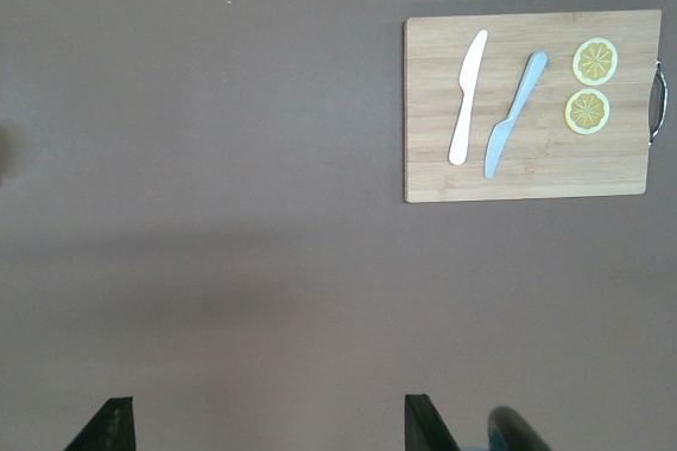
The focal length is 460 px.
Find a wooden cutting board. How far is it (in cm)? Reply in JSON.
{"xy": [549, 162], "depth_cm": 62.1}
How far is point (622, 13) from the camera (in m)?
0.594
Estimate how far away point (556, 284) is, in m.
0.659
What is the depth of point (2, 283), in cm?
64.8
